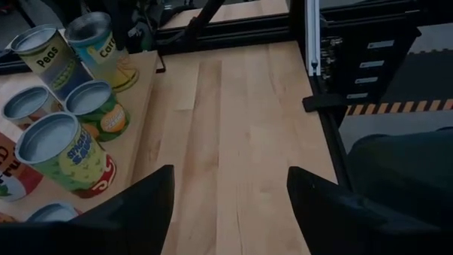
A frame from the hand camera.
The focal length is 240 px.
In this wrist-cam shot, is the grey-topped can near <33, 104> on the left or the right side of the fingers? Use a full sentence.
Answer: With respect to the fingers, the grey-topped can near <33, 104> is located on the left.
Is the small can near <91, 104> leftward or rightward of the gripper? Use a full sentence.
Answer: The lateral correction needed for the small can near <91, 104> is to the left.
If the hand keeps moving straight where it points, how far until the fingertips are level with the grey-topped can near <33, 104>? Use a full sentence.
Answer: In the pointing direction, the distance still to close between the jaws and the grey-topped can near <33, 104> is 23 cm.
